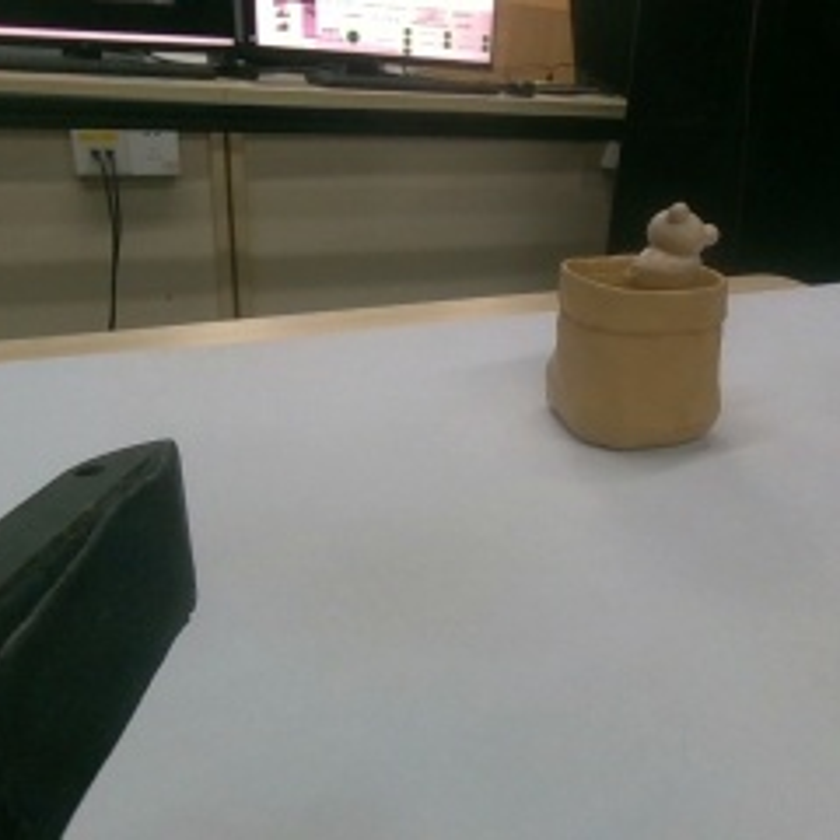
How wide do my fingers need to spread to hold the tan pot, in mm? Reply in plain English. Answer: 74 millimeters or so.
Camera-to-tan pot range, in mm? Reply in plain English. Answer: I'd estimate 333 millimeters.
